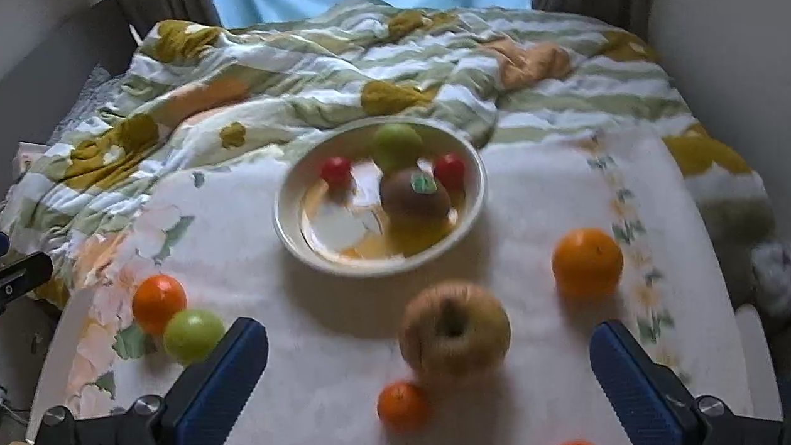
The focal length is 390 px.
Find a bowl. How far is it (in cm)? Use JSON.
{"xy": [353, 140], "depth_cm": 41.6}
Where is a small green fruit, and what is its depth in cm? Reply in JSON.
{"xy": [192, 333], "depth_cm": 24.4}
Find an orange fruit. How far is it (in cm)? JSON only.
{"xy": [587, 262], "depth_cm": 26.5}
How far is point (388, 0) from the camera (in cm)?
138.3
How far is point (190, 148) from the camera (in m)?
0.744
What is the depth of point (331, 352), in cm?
28.0
